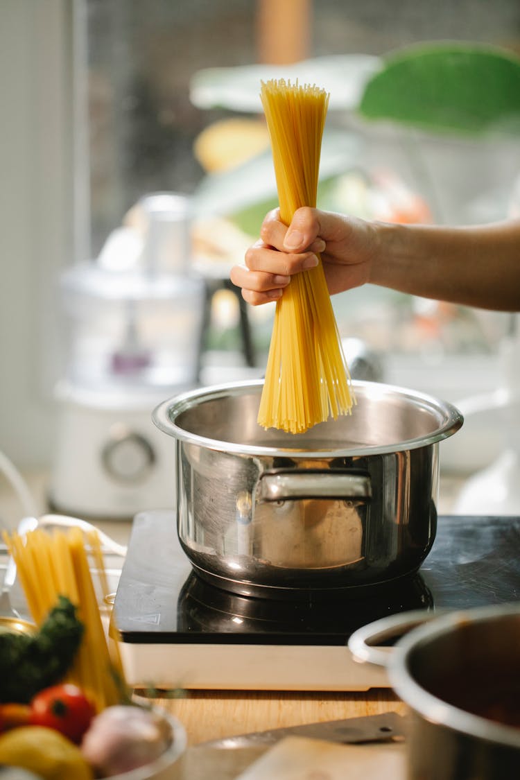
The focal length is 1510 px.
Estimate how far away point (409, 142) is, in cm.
208.6
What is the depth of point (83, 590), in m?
1.028
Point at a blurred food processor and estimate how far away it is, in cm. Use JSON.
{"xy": [127, 361], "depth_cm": 183.7}
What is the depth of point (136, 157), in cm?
208.0
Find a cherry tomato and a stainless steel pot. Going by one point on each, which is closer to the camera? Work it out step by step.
Cherry tomato: pixel (62, 711), depth ~ 91.0 cm
Stainless steel pot: pixel (306, 489), depth ~ 105.1 cm
Depths: 91.0 < 105.1
Answer: cherry tomato
